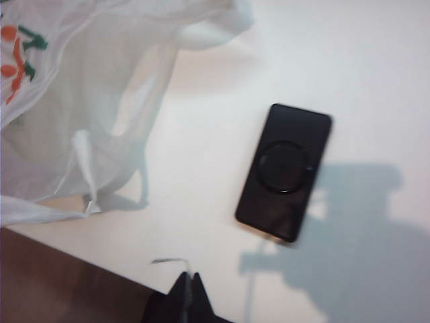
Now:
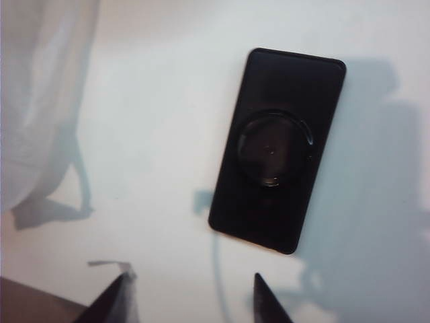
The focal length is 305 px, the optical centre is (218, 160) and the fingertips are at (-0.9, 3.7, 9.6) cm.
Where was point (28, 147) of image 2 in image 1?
[118, 149]
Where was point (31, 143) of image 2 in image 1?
[120, 147]
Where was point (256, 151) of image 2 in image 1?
[273, 167]
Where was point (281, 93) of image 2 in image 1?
[291, 132]
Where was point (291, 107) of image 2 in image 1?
[296, 140]
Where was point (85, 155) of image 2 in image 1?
[149, 163]
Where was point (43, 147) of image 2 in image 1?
[124, 152]
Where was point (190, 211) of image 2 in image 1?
[221, 209]
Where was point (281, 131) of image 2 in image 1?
[290, 155]
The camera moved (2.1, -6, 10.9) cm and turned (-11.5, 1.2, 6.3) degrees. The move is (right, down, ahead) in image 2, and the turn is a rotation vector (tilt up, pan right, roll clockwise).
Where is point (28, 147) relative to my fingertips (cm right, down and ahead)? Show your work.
Same point in image 1: (118, 149)
Lens distortion: small
Corrected for the turn = (118, 149) rotated by (11.5, -1.2, -6.3) degrees = (104, 98)
Disparity in x = 104 - 28 = 76 px
Pixels from centre = 104 - 218 = -114 px
Depth = (focal length * move right - pixels from centre * move ahead) / disparity = (305 * 2.1 - (-114) * 10.9) / 76 = (640.5 - (-1242.6)) / 76 = 1883.1 / 76 = 24.8 cm
Right of the camera = (x - centre x) * depth / focal length = (28 - 218) * 24.8 / 305 = -15.4 cm
Down from the camera = (y - centre y) * depth / focal length = (147 - 160) * 24.8 / 305 = -1.1 cm
Offset = (right, down, depth) - fingertips = (-15.4, -1.1, 24.8) - (-0.9, 3.7, 9.6) = (-14.5, -4.8, 15.2) cm
Between the fingers? no
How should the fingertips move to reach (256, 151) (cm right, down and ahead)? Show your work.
Same point in image 1: (273, 167)
Lens distortion: small
Corrected for the turn = (273, 167) rotated by (11.5, -1.2, -6.3) degrees = (264, 100)
Disparity in y = 100 - 151 = -51 px
Pixels from centre = 100 - 160 = -60 px
Depth = (focal length * move down - pixels from centre * move ahead) / disparity = (305 * (-6) - (-60) * 10.9) / (-51) = (-1830 - (-654)) / (-51) = -1176 / (-51) = 23.1 cm
Right of the camera = (x - centre x) * depth / focal length = (256 - 218) * 23.1 / 305 = 2.9 cm
Down from the camera = (y - centre y) * depth / focal length = (151 - 160) * 23.1 / 305 = -0.7 cm
Offset = (right, down, depth) - fingertips = (2.9, -0.7, 23.1) - (-0.9, 3.7, 9.6) = (3.8, -4.4, 13.5) cm
Between the fingers? no
